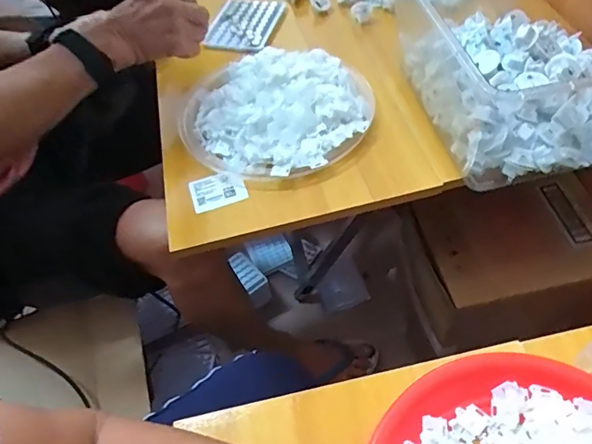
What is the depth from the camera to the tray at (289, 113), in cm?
54.8
